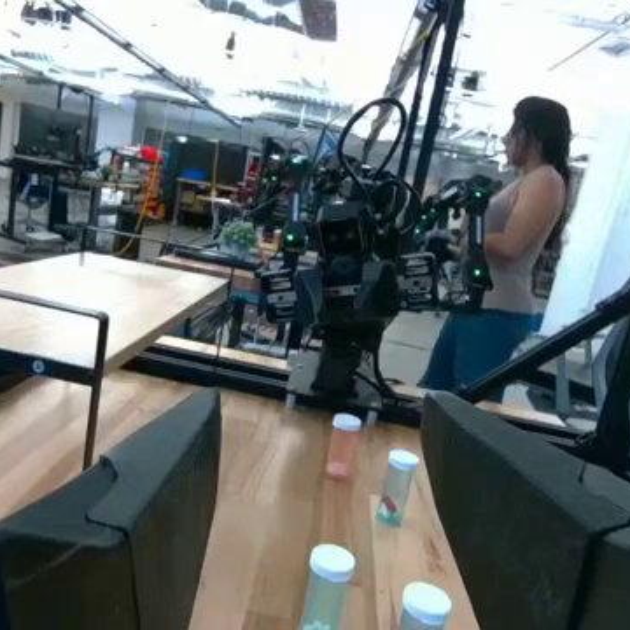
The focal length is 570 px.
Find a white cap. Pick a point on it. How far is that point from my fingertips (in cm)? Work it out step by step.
Where the fingertips would meet: at (333, 419), depth: about 11.0 cm
White cap: at (333, 560), depth: about 33.4 cm
Ahead = object depth - fingertip depth = 33.4 - 11.0 = 22.4 cm
Right of the fingertips: about 2.1 cm
Down from the fingertips: about 12.4 cm
Straight-line distance = sqrt(ahead^2 + right^2 + down^2) = sqrt(22.4^2 + 2.1^2 + 12.4^2) = 25.7 cm
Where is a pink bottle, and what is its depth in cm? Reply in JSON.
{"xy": [343, 426], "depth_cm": 55.2}
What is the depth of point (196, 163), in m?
4.187
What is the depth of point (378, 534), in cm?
48.3
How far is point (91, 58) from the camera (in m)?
4.224
